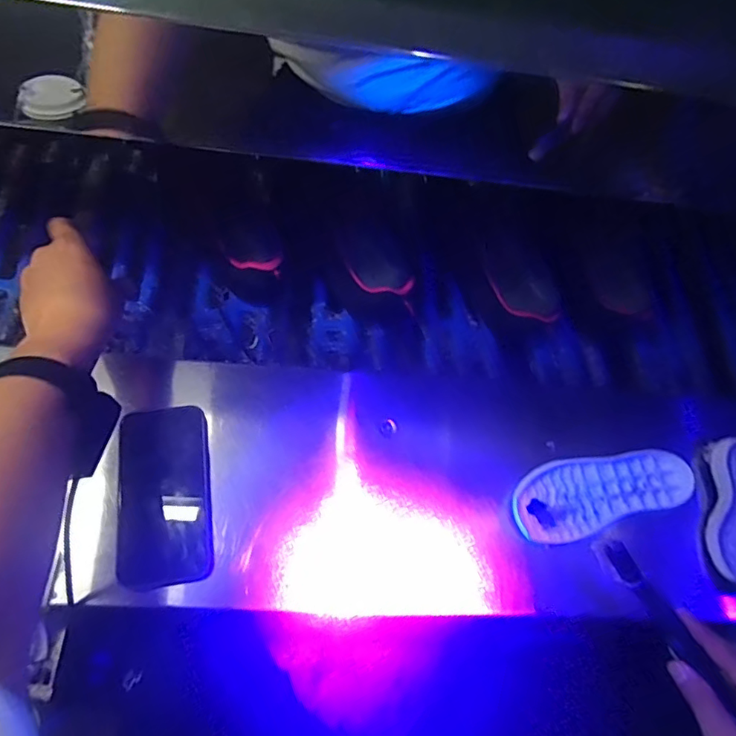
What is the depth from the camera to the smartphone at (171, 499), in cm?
48.7
